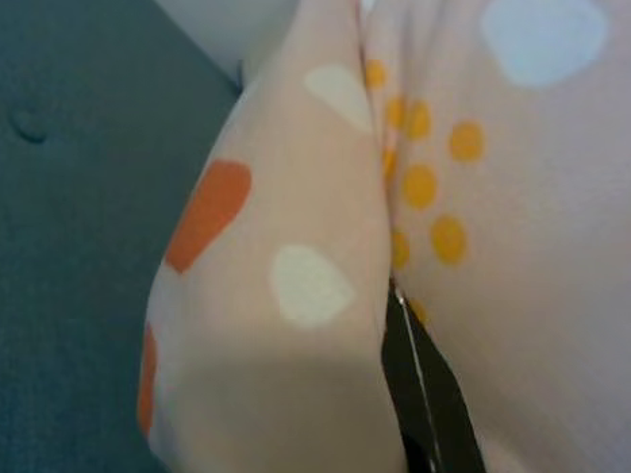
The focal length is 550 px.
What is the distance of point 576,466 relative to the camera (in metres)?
0.077

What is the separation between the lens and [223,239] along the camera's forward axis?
7.6cm

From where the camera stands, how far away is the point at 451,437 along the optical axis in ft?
0.232

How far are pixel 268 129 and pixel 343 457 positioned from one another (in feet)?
0.163

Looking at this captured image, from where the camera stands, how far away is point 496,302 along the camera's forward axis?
87 mm

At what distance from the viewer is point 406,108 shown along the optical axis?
0.330ft

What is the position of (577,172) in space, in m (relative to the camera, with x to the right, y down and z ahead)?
(0.041, -0.010, 0.089)

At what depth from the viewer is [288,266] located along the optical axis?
7.3 centimetres

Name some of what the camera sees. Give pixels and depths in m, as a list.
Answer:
- pillow (522, 225): 0.090 m

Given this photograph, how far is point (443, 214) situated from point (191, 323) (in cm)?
4.7

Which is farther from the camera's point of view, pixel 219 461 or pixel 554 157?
pixel 554 157

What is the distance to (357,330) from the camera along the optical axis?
7.1 cm

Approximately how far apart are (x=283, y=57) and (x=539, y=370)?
67 millimetres

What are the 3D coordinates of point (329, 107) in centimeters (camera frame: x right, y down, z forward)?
(0.2, -2.2, 9.3)

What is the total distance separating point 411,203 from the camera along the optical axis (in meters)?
0.097

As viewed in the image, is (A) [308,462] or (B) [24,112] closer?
(A) [308,462]

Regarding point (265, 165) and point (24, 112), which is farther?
point (24, 112)
